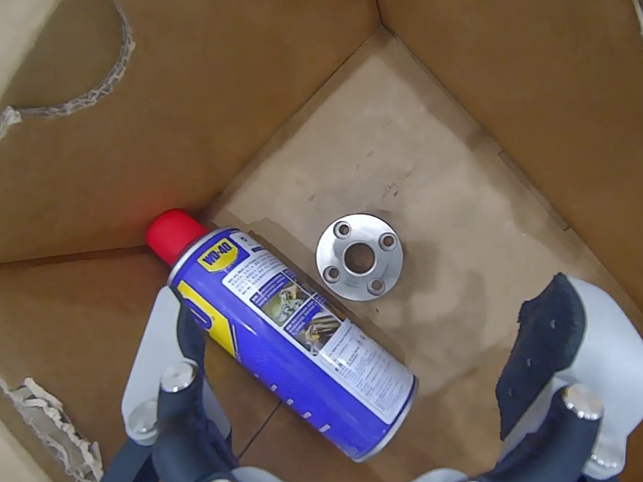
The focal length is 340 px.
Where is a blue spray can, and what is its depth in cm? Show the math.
Location: (295, 335)
Edges: (190, 245), (396, 431)
Size in pixels = √((396 - 190)² + (431 - 245)²) = 278 px
Real size ≈ 15.7 cm
Depth = focal length × real size / size in pixels = 340 × 15.7 / 278 = 19.2 cm
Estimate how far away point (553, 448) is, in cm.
6.5
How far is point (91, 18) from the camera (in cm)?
9.7
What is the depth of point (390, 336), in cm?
24.6
